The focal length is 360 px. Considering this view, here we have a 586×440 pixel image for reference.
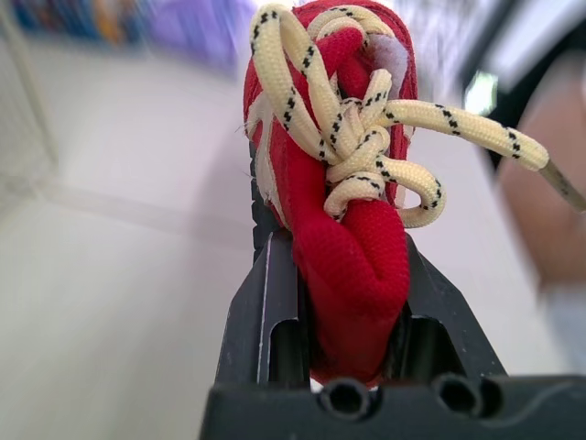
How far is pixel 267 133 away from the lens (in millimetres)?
78

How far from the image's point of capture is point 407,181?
0.066 metres

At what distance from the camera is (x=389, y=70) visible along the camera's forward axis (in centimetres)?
7.2

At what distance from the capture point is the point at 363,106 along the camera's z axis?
0.067 metres

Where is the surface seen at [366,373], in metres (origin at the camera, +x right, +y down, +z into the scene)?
(0.014, 0.029, 0.067)

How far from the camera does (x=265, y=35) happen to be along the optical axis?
5.8 cm

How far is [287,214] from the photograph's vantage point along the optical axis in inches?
2.84

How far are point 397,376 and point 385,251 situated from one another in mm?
23

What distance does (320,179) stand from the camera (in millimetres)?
67

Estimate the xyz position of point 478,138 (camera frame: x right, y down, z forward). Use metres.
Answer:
(0.033, -0.015, 0.064)

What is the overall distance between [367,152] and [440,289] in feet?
0.093

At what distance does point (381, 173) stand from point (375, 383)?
3.9cm

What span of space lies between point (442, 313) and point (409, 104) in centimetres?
3.8

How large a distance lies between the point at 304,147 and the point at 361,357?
0.040m

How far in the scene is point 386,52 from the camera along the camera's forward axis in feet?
0.240

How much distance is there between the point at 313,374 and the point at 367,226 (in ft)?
0.106

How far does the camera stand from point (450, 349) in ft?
0.185

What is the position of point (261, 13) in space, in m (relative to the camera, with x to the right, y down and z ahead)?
(-0.005, -0.034, 0.059)
